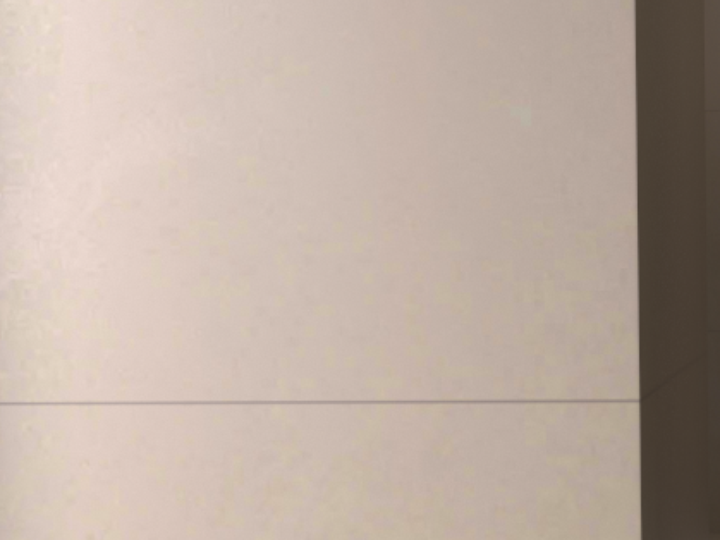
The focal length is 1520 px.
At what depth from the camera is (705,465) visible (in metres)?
1.52

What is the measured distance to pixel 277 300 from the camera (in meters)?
0.87

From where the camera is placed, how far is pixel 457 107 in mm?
849

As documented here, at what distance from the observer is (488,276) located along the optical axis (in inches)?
33.2

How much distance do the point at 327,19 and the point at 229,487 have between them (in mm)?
270

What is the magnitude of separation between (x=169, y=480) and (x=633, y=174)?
318 mm

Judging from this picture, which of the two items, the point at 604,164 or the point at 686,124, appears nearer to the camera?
the point at 604,164

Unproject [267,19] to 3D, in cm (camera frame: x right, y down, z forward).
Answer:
(-5, -14, 88)

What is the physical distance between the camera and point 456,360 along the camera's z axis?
0.85m

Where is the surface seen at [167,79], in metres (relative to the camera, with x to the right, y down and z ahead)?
(-0.11, -0.11, 0.90)

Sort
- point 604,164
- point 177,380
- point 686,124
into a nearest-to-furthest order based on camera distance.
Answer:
1. point 604,164
2. point 177,380
3. point 686,124

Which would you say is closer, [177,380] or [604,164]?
[604,164]

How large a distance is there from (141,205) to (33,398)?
0.43 feet

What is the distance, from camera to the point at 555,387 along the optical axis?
83 cm

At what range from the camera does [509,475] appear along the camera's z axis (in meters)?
0.84

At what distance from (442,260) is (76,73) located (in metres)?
0.24

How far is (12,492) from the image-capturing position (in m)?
0.92

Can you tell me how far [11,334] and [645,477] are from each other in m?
0.38

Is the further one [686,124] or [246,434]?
[686,124]

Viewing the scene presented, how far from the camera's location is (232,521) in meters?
0.88

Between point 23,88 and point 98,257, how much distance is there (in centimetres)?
11

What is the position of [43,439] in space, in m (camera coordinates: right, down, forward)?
(-0.18, 0.10, 0.91)

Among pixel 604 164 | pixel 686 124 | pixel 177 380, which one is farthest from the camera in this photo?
pixel 686 124
